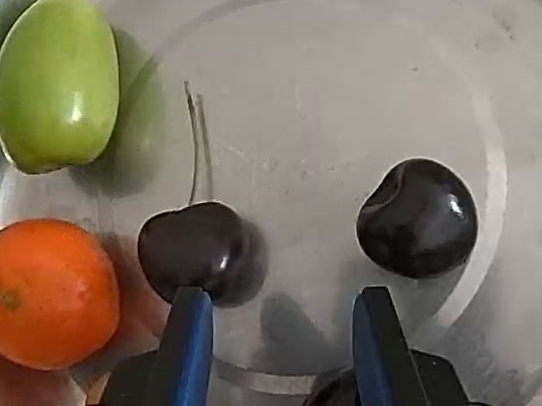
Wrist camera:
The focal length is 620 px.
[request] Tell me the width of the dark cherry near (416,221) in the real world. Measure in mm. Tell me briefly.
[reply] To fit around the dark cherry near (416,221), the fingers should spread 27 millimeters.
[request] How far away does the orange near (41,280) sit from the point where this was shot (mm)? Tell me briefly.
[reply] The estimated depth of the orange near (41,280) from the camera is 139 millimeters.
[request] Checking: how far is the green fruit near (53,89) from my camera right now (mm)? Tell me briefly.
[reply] The green fruit near (53,89) has a depth from the camera of 153 millimeters.
